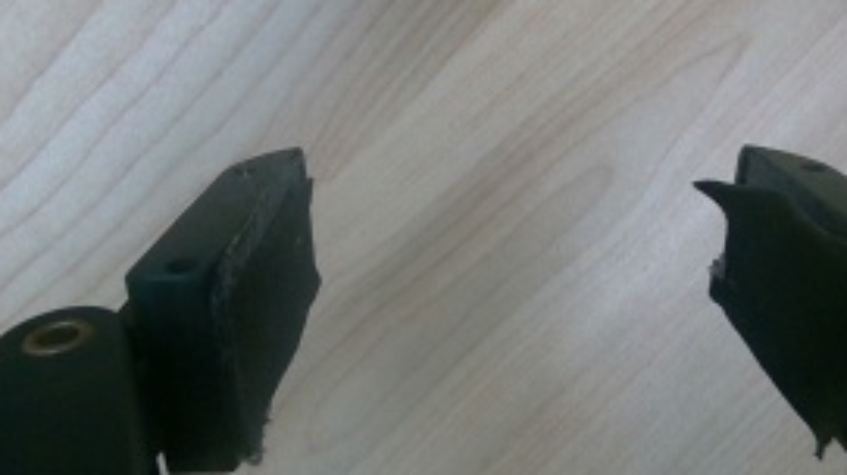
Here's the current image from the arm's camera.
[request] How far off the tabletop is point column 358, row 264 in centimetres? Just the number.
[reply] 0.0
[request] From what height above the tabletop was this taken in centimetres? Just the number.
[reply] 17.4
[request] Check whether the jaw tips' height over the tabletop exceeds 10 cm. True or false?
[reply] false
